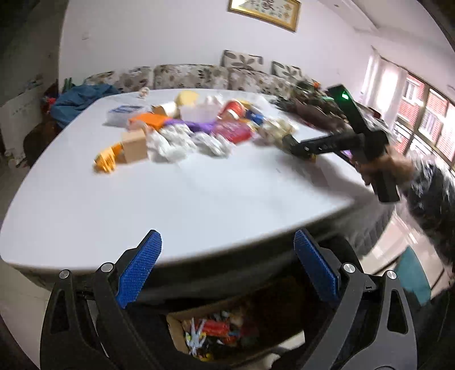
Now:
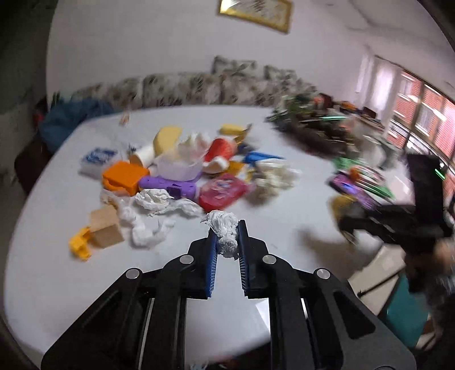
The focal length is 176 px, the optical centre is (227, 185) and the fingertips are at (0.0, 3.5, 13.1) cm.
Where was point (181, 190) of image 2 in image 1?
[200, 127]
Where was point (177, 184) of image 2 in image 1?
[196, 123]
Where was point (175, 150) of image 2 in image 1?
[194, 105]
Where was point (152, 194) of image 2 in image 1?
[176, 126]
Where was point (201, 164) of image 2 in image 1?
[216, 116]
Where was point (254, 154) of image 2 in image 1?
[259, 116]
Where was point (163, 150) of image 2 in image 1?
[183, 104]
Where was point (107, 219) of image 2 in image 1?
[138, 135]
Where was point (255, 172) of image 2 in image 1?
[260, 124]
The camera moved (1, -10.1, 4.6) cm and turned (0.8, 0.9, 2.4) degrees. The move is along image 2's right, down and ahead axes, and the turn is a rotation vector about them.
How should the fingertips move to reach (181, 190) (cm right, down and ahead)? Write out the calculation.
Match in image 1: (200, 127)
Lens distortion: small
With the camera's turn undone = (200, 127) rotated by (-0.8, -0.9, -2.4) degrees = (195, 131)
Shift in y = 131 − 190 = -59 px
Pixels from centre = 131 − 185 = -54 px
Depth = (focal length × move down − pixels from centre × move ahead) ÷ shift = (176 × (-10.1) − (-54) × 4.6) ÷ (-59) = (-1777.6 − (-248.4)) ÷ (-59) = -1529.2 ÷ (-59) = 25.9 cm
Right of the camera ≈ -6.9 cm
Down from the camera ≈ 0.9 cm
From the fingertips = (right, down, depth) − fingertips = (-6.9, 0.9, 25.9) − (0.0, 3.5, 13.1) = (-6.9, -2.6, 12.8) cm
Between the fingers? no
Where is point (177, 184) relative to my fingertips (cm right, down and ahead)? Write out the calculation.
Match in image 1: (196, 123)
Lens distortion: small
With the camera's turn undone = (196, 123) rotated by (-0.8, -0.9, -2.4) degrees = (191, 127)
Shift in y = 127 − 184 = -57 px
Pixels from centre = 127 − 185 = -58 px
Depth = (focal length × move down − pixels from centre × move ahead) ÷ shift = (176 × (-10.1) − (-58) × 4.6) ÷ (-57) = (-1777.6 − (-266.8)) ÷ (-57) = -1510.8 ÷ (-57) = 26.5 cm
Right of the camera ≈ -7.8 cm
Down from the camera ≈ -0.1 cm
From the fingertips = (right, down, depth) − fingertips = (-7.8, -0.1, 26.5) − (0.0, 3.5, 13.1) = (-7.8, -3.6, 13.4) cm
Between the fingers? no
